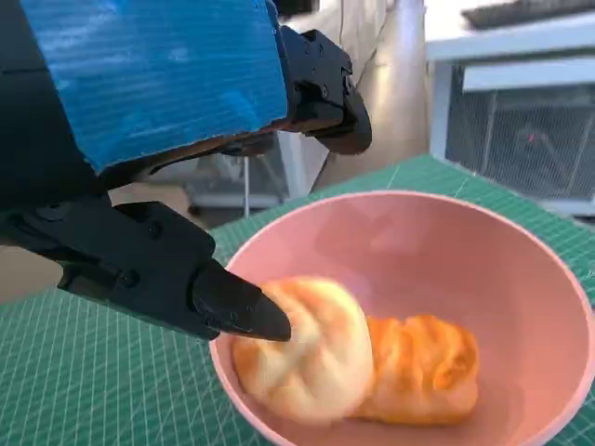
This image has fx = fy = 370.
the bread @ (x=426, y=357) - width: 5.2 centimetres
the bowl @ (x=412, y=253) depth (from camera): 27.9 centimetres
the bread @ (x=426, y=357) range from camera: 18.9 centimetres
